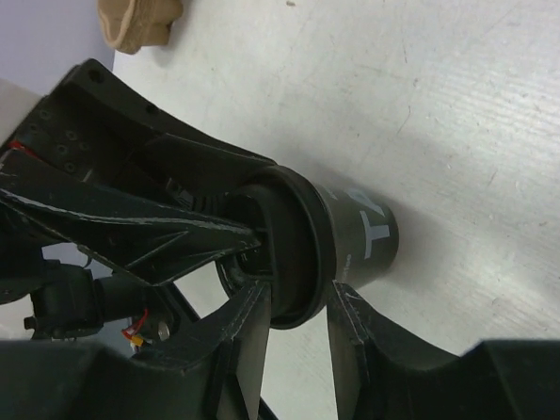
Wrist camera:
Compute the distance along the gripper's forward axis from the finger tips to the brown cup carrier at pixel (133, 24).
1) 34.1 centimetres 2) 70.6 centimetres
1
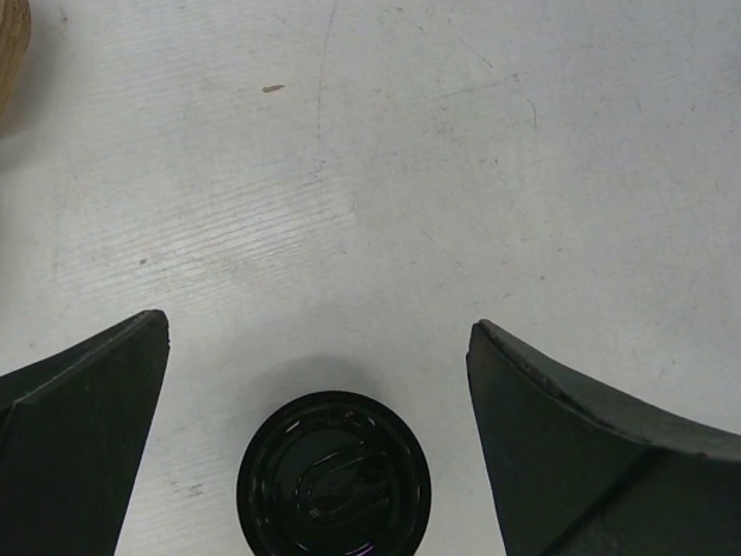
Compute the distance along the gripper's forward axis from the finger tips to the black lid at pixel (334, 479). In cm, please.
0.7 centimetres.
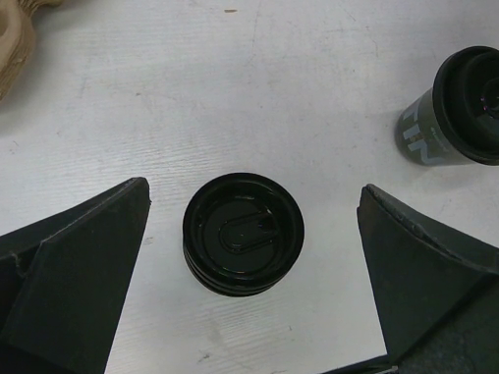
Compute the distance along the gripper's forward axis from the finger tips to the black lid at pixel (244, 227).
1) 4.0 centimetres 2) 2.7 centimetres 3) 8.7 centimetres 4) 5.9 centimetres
4
